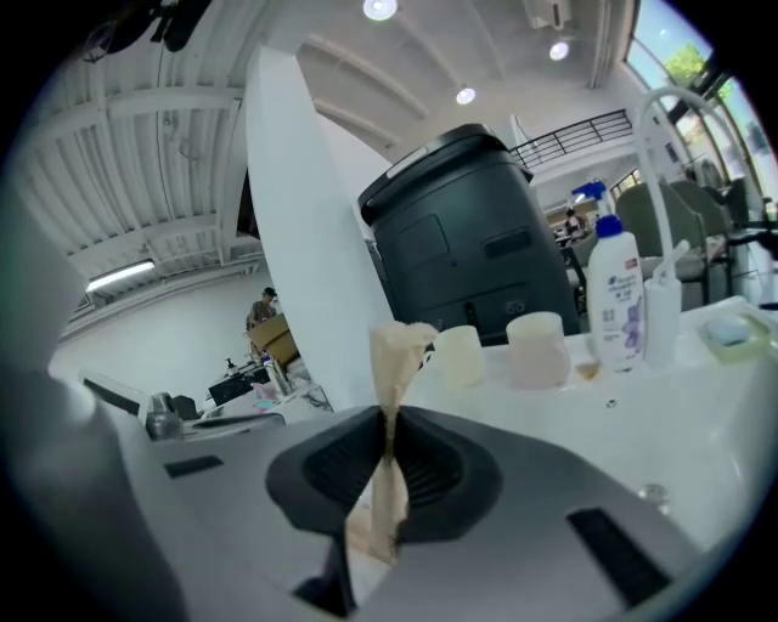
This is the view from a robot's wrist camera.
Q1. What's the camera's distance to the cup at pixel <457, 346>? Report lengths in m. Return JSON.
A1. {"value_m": 0.302}

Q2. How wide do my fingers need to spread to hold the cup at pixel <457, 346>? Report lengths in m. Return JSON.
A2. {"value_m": 0.086}

